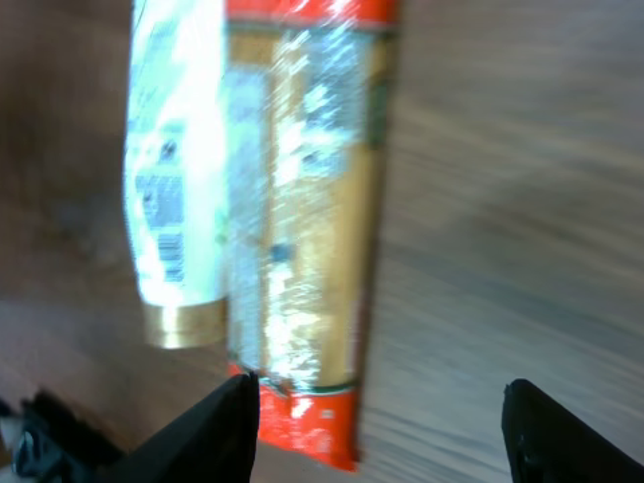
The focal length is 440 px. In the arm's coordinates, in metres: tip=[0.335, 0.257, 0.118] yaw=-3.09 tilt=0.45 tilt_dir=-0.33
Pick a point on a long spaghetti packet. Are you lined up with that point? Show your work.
Long spaghetti packet: at (307, 79)
Going straight down, the gripper lands at: (492, 250)
Gap right in the image ≈ -0.078 m
Gap up in the image ≈ 0.076 m
Image right, in the arm's axes = (cos(yaw), sin(yaw)) = (cos(-3.09), sin(-3.09)) = (-0.999, -0.052)
Image up, in the arm's axes = (-sin(yaw), cos(yaw)) = (0.052, -0.999)
Move = gap right × image right + gap up × image up = -0.078 × (-0.999, -0.052) + 0.076 × (0.052, -0.999) = (0.082, -0.072) m
Goal = tip + move = (0.335, 0.257) + (0.082, -0.072) = (0.417, 0.185) m
Length of the move = √(0.082² + (-0.072)²) = 0.109 m
Lined up (within 0.02 m)? 0.109 ≥ 0.02, so no
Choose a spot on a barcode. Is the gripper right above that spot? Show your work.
Barcode: at (169, 242)
Going straight down, the gripper lands at: (492, 250)
Gap right in the image ≈ -0.160 m
Gap up in the image ≈ -0.003 m
Image right, in the arm's axes = (cos(yaw), sin(yaw)) = (cos(-3.09), sin(-3.09)) = (-0.999, -0.052)
Image up, in the arm's axes = (-sin(yaw), cos(yaw)) = (0.052, -0.999)
Move = gap right × image right + gap up × image up = -0.160 × (-0.999, -0.052) + (-0.003) × (0.052, -0.999) = (0.160, 0.011) m
Goal = tip + move = (0.335, 0.257) + (0.160, 0.011) = (0.495, 0.268) m
Length of the move = √(0.160² + 0.011²) = 0.160 m
Lined up (within 0.02 m)? 0.160 ≥ 0.02, so no
